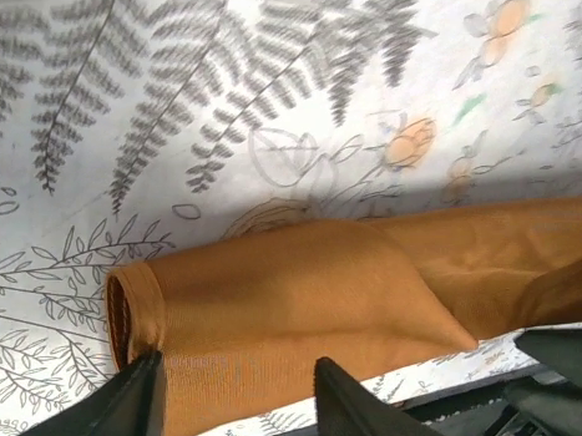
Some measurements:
How far to the side of the end effector does the cloth at (381,294) lie?
A) left: 48 mm
B) right: 48 mm
Answer: B
Camera-to-cloth at (381,294) range?
A) 372 mm
B) 178 mm
Answer: B
